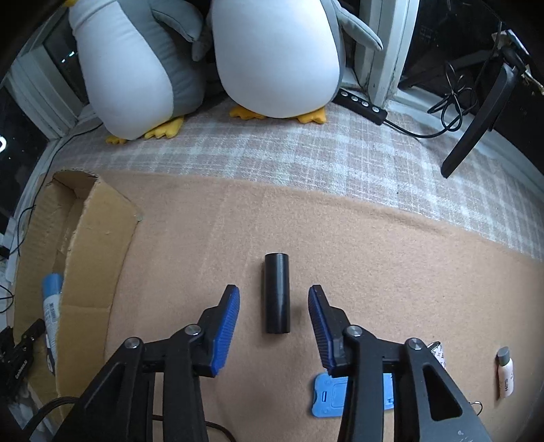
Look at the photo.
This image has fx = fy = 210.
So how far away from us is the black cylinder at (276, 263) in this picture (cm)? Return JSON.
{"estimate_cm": 13.4}
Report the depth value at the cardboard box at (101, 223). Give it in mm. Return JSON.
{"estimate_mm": 121}
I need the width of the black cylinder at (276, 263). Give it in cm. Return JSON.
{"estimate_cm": 1.6}
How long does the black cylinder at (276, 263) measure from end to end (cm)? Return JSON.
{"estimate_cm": 5.1}
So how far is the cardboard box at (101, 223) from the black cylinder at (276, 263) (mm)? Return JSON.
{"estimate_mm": 138}
